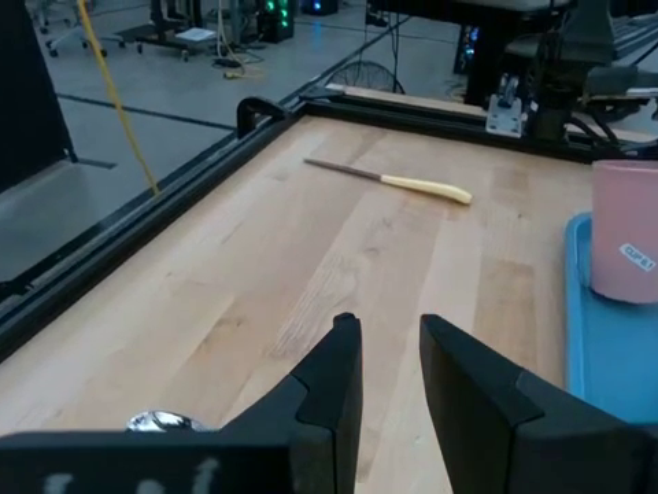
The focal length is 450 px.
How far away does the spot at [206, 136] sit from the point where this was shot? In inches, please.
107.9 inches or so.

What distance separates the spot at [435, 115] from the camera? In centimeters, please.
Approximately 69.7 centimeters.

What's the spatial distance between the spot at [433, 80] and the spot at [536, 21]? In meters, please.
Best guess: 2.624 meters.

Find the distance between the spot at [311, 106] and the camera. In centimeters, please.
Depth: 70.7 centimeters.

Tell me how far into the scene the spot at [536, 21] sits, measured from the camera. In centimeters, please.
Somewhere near 90.6 centimeters.

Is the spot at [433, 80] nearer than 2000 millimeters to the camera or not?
no

